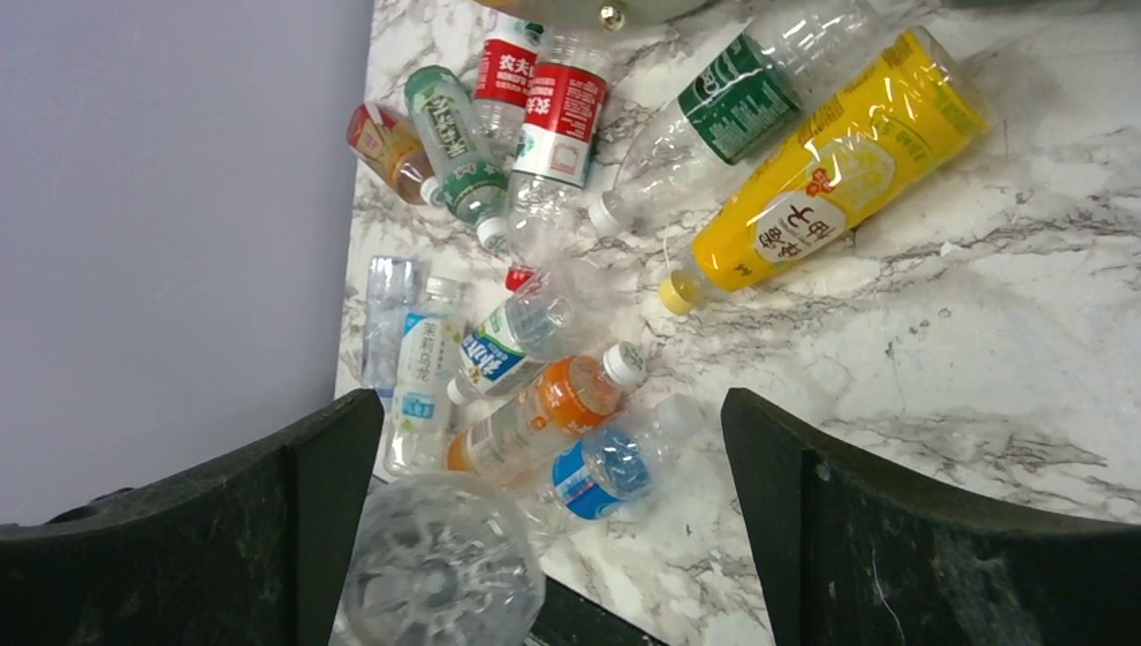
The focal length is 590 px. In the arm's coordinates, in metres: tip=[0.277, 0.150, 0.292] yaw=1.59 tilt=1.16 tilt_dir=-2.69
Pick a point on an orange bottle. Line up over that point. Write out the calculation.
Orange bottle: pixel (568, 400)
Where the gripper would land: (882, 390)
Gap right in the image ≈ -0.204 m
Gap up in the image ≈ -0.007 m
Image right, in the arm's axes = (cos(yaw), sin(yaw)) = (cos(1.59), sin(1.59)) = (-0.019, 1.000)
Image up, in the arm's axes = (-sin(yaw), cos(yaw)) = (-1.000, -0.019)
Move = gap right × image right + gap up × image up = -0.204 × (-0.019, 1.000) + (-0.007) × (-1.000, -0.019) = (0.011, -0.204) m
New position = tip + move = (0.277, 0.150) + (0.011, -0.204) = (0.288, -0.054) m
Length of the move = √(0.011² + (-0.204)²) = 0.204 m
Lined up to begin with (within 0.02 m)? 0.204 ≥ 0.02, so no
